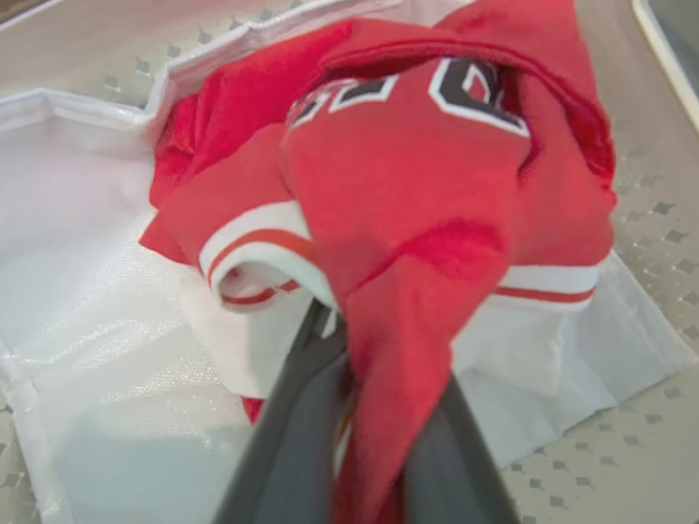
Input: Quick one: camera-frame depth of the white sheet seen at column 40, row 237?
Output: The camera is 17.9 centimeters from the white sheet seen at column 40, row 237.
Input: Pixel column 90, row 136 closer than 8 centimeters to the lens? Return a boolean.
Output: false
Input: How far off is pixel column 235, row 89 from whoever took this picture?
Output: Depth: 17.7 centimeters.
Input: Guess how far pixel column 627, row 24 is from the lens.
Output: About 16.5 centimeters.
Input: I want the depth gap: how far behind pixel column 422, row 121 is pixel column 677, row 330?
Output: It's 9.9 centimeters deeper.
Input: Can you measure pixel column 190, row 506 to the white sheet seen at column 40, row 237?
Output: Around 11.8 centimeters.
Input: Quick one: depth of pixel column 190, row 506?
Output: Around 18.6 centimeters.
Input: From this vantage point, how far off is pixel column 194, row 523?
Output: The camera is 18.4 centimeters from pixel column 194, row 523.
